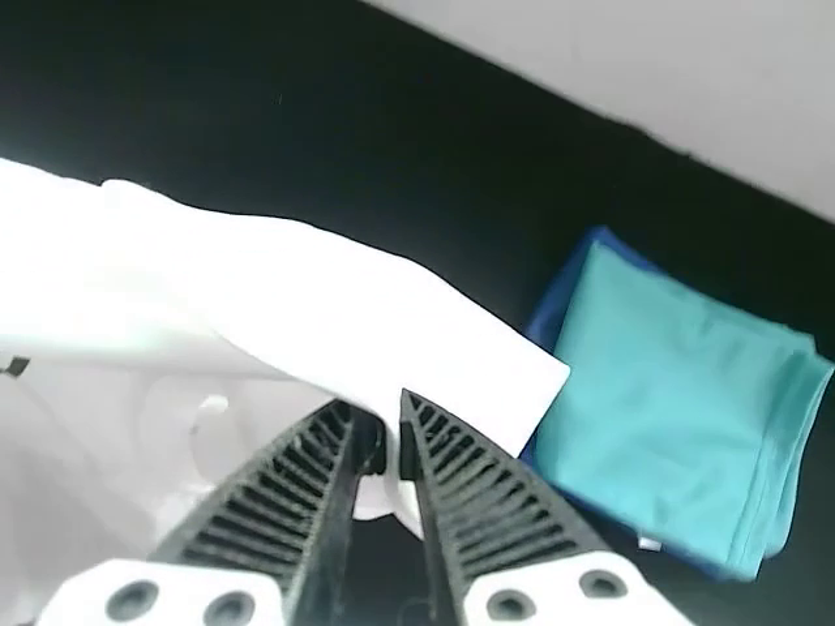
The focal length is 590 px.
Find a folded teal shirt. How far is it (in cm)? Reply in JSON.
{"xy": [664, 393], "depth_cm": 35.1}
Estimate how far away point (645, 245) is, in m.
0.432
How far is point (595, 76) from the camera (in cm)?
41.1
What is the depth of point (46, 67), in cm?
38.1
